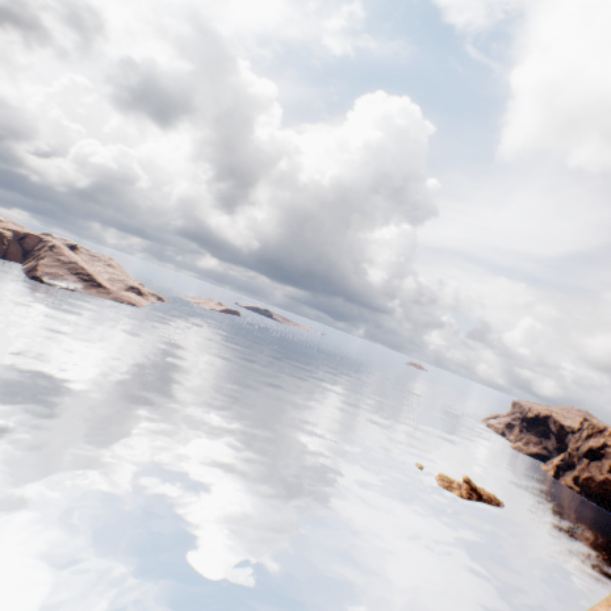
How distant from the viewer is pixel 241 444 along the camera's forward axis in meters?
53.0

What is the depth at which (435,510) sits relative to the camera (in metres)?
53.0

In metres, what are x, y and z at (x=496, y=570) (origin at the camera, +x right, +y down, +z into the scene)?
(19.17, 26.15, 42.91)

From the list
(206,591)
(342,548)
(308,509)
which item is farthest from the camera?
(308,509)

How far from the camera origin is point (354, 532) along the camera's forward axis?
41156mm

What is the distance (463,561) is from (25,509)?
37559 mm

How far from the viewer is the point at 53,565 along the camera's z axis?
87.4ft

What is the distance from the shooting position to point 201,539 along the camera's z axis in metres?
33.1

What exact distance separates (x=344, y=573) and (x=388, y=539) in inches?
359

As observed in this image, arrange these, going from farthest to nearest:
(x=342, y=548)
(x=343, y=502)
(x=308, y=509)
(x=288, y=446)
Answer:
(x=288, y=446) > (x=343, y=502) > (x=308, y=509) > (x=342, y=548)

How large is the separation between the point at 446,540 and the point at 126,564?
32405mm

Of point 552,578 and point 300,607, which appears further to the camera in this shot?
point 552,578

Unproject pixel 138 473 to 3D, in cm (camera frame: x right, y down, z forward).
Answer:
(-1392, 1418, 3916)

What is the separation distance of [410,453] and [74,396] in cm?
5231

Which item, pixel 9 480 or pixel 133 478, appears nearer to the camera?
pixel 9 480

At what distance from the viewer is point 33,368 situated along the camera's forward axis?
54689 millimetres

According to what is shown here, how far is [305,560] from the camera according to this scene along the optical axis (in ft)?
113

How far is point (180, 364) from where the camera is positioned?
265 feet

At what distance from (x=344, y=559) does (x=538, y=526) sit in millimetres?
39036

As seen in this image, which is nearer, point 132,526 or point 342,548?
point 132,526

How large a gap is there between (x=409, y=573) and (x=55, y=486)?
2873 centimetres

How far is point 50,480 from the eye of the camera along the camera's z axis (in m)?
34.2

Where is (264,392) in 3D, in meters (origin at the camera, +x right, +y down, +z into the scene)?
(-7.04, 16.04, 82.24)
